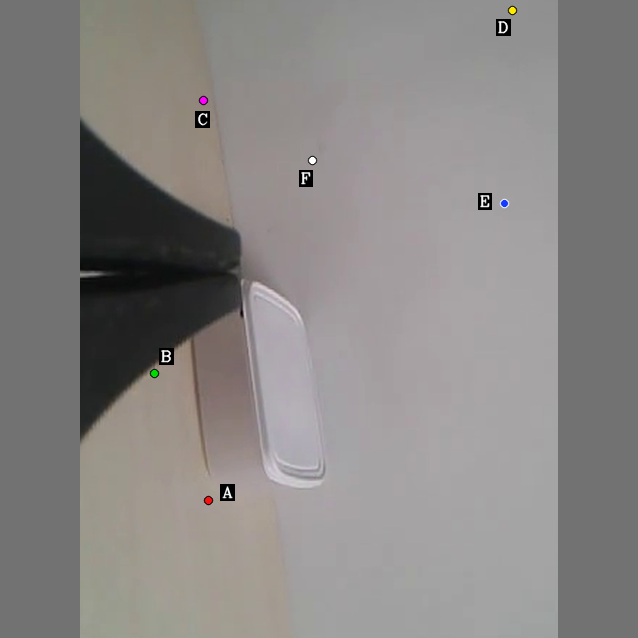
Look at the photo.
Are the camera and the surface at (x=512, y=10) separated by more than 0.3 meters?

Yes.

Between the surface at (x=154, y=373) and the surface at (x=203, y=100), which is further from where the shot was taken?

The surface at (x=203, y=100).

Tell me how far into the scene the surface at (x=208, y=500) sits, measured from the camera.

Roughly 0.648 meters.

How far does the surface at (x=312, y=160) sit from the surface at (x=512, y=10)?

Roughly 0.286 meters.

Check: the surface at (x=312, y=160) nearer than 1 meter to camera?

Yes.

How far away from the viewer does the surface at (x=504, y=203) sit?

Roughly 0.735 meters.

